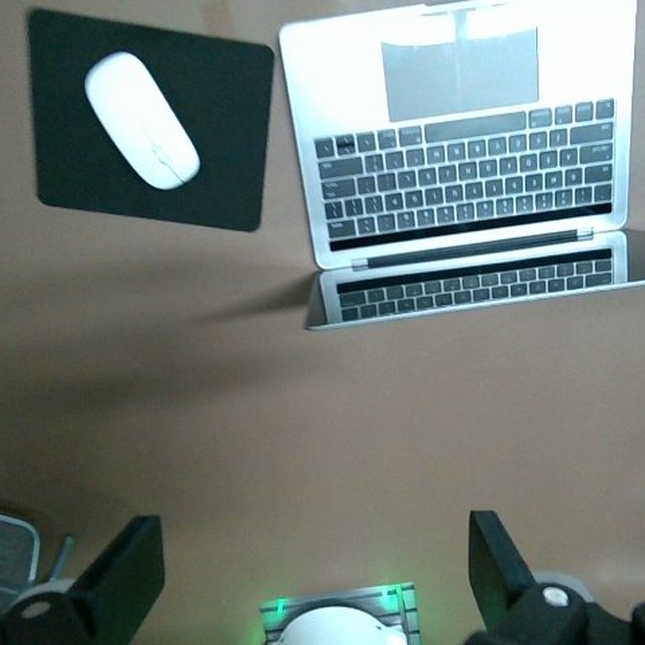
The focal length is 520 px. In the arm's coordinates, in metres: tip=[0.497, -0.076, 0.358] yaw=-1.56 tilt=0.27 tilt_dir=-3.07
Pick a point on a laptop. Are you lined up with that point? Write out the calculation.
Laptop: pixel (461, 128)
Where the gripper would land: (331, 261)
Offset right in the image ≈ 0.120 m
Offset up in the image ≈ 0.118 m
Image right, in the arm's axes = (cos(yaw), sin(yaw)) = (cos(-1.56), sin(-1.56)) = (0.011, -1.000)
Image up, in the arm's axes = (-sin(yaw), cos(yaw)) = (1.000, 0.011)
Move = offset right × image right + offset up × image up = 0.120 × (0.011, -1.000) + 0.118 × (1.000, 0.011) = (0.119, -0.119) m
Goal = tip + move = (0.497, -0.076) + (0.119, -0.119) = (0.616, -0.195) m
Distance to move = √(0.119² + (-0.119)²) = 0.168 m
Lined up (within 0.02 m)? 0.168 ≥ 0.02, so no
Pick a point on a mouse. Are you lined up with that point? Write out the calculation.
Mouse: pixel (133, 110)
Where the gripper would land: (331, 261)
Offset right in the image ≈ -0.163 m
Offset up in the image ≈ 0.139 m
Image right, in the arm's axes = (cos(yaw), sin(yaw)) = (cos(-1.56), sin(-1.56)) = (0.011, -1.000)
Image up, in the arm's axes = (-sin(yaw), cos(yaw)) = (1.000, 0.011)
Move = offset right × image right + offset up × image up = -0.163 × (0.011, -1.000) + 0.139 × (1.000, 0.011) = (0.137, 0.165) m
Goal = tip + move = (0.497, -0.076) + (0.137, 0.165) = (0.634, 0.089) m
Distance to move = √(0.137² + 0.165²) = 0.214 m
Lined up (within 0.02 m)? 0.214 ≥ 0.02, so no
